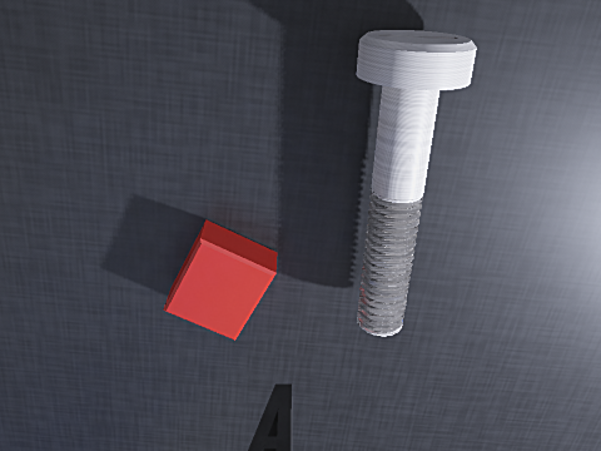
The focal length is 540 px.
From where the picture was taken, the block near x=220, y=281 is about 9 in away.
distance from point x=496, y=387 to the block near x=220, y=281 is roughly 6 in
Relative to the camera, the bolt near x=402, y=157 sits at a depth of 7 in.
Checking point x=372, y=198 against point x=58, y=269, the one with less depth is point x=372, y=198.
From the lens, point x=361, y=211 is about 9 in away.
In this image, the depth of point x=283, y=320 is roughly 10 in.
The photo places point x=155, y=311 at a depth of 10 in.
